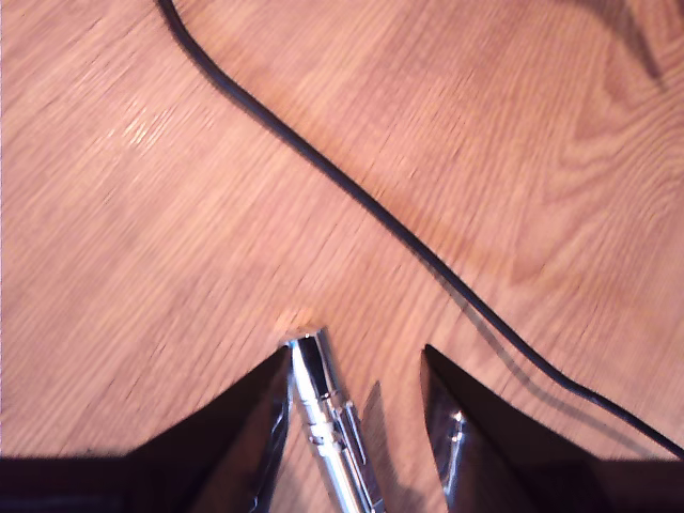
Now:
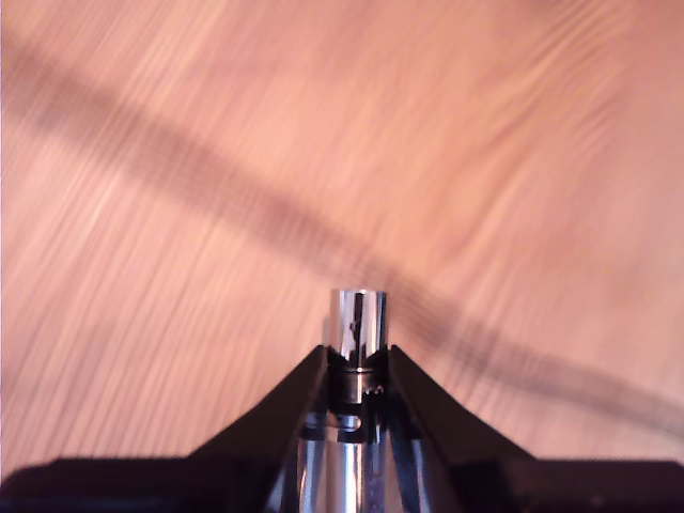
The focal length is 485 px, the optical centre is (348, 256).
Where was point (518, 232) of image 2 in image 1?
[579, 274]
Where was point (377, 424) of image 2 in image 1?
moved
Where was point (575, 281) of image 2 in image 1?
[616, 326]
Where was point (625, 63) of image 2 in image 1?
out of view
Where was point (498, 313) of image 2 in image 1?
[547, 340]
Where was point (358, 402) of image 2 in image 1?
moved
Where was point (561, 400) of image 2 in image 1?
[582, 423]
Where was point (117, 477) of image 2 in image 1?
on the gripper
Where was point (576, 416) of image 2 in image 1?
[591, 439]
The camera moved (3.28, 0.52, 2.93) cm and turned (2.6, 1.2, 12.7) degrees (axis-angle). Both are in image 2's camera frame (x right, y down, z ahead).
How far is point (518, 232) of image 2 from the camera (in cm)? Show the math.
Same point in image 1: (579, 274)
Lens distortion: small
With the camera's turn undone = (579, 274) rotated by (-2.6, -1.2, -12.7) degrees = (568, 246)
Shift in x = 568 − 518 = 50 px
Pixels from centre = 568 − 348 = 220 px
Depth = (focal length × move right − pixels from centre × move ahead) ÷ shift = (485 × 3.28 − 220 × 2.93) ÷ 50 = (1590.8 − 644.6) ÷ 50 = 946.2 ÷ 50 = 18.9 cm
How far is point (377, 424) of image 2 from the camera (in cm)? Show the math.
Same point in image 1: it moved, so can't triangulate
Estimated depth ≈ 11.9 cm
